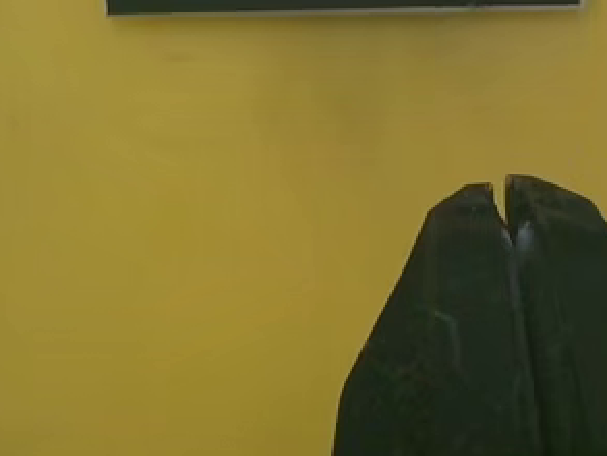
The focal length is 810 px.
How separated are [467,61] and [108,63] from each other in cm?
6.3

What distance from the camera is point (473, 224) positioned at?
3.24 inches

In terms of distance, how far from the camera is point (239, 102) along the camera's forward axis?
0.14 meters

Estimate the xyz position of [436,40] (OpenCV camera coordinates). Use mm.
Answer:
(23, -33, 142)

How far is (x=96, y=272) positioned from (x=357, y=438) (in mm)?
77

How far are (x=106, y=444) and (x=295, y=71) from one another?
0.213ft

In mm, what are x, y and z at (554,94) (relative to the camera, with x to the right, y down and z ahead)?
(43, -23, 135)

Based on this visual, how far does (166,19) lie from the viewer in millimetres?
149

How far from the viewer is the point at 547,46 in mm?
139

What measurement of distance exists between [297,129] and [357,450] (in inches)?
3.18

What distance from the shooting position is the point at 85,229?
0.14 m

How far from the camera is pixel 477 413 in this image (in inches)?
2.47

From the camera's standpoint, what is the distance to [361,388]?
0.07 m

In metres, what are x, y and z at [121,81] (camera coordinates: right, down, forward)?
(-0.031, -0.025, 0.145)

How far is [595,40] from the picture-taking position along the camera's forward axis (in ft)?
0.45

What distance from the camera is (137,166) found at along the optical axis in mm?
139

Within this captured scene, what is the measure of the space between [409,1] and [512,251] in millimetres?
76

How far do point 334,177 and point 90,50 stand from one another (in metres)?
0.05
